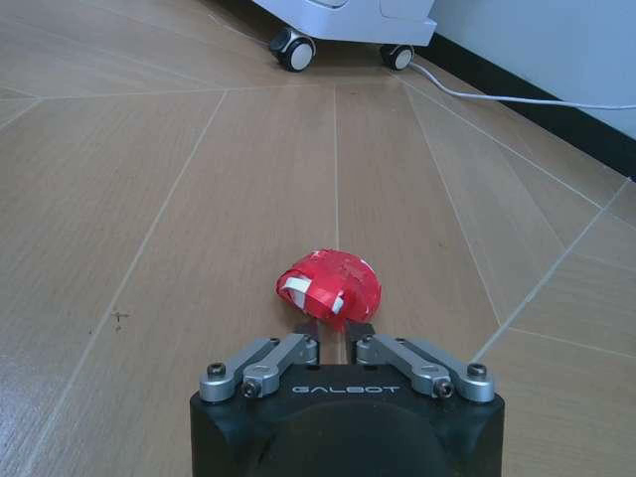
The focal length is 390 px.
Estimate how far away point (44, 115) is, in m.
0.337
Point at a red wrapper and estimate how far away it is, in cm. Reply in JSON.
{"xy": [331, 284], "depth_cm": 24.0}
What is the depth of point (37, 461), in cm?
16.3
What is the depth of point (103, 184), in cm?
29.7
